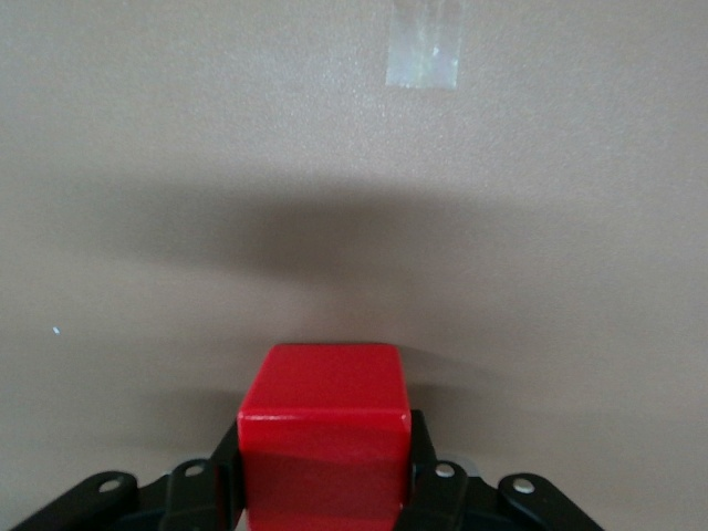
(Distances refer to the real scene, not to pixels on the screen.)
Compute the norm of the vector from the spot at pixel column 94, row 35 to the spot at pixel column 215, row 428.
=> 149 millimetres
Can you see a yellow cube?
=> no
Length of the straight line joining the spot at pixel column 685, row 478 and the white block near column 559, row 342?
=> No white block in view, so I can't say.
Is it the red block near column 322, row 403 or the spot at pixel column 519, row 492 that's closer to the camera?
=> the spot at pixel column 519, row 492
